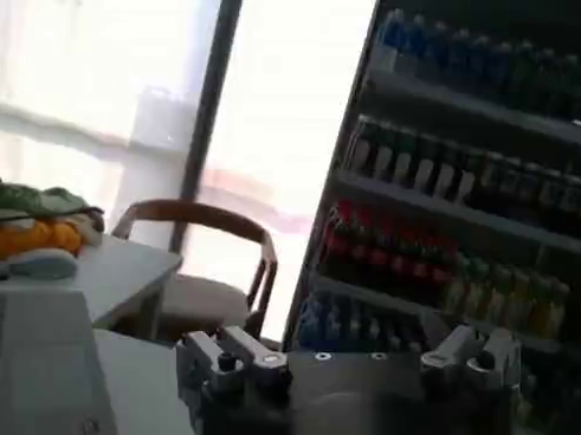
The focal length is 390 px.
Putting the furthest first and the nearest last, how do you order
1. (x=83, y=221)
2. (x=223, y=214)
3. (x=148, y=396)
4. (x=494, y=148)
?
(x=223, y=214) → (x=494, y=148) → (x=83, y=221) → (x=148, y=396)

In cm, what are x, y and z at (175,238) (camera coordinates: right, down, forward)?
(-56.2, 10.3, 197.6)

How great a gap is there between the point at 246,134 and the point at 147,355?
145.4 centimetres

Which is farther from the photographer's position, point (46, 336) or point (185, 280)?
point (185, 280)

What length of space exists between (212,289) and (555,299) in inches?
48.83

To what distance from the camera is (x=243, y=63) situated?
1.853m

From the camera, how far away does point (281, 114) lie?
6.116 ft

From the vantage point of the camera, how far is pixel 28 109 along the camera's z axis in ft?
6.557

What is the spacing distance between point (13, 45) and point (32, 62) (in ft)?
0.359

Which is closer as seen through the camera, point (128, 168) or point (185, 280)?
point (185, 280)

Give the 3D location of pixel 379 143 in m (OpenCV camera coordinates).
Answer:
(0.294, -0.243, 1.270)

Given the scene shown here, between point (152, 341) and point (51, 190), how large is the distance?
0.440 m

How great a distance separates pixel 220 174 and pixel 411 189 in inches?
39.18

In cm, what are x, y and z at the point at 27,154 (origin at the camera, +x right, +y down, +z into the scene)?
(-129.7, -31.3, 203.4)

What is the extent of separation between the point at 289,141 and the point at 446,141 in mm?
813

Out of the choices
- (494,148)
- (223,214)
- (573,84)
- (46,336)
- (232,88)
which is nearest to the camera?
(46,336)

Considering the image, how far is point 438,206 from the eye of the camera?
49.43 inches

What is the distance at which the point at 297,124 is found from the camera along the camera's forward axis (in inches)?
73.25

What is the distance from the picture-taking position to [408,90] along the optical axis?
1.245 meters

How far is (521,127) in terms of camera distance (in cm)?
120.2

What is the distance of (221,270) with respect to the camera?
6.499 feet

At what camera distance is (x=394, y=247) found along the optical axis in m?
1.285

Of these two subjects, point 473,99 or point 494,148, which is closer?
point 473,99
